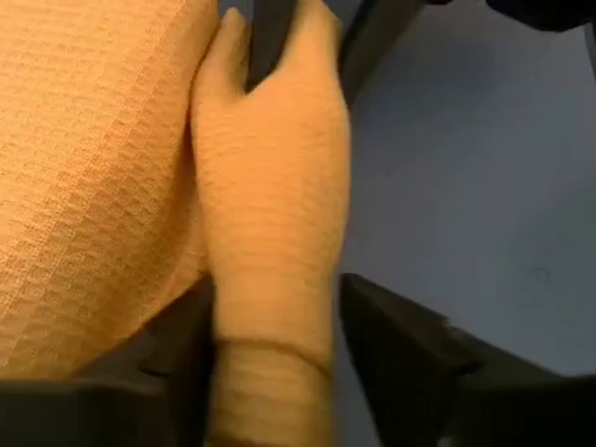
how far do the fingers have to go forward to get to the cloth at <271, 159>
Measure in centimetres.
1.0 cm

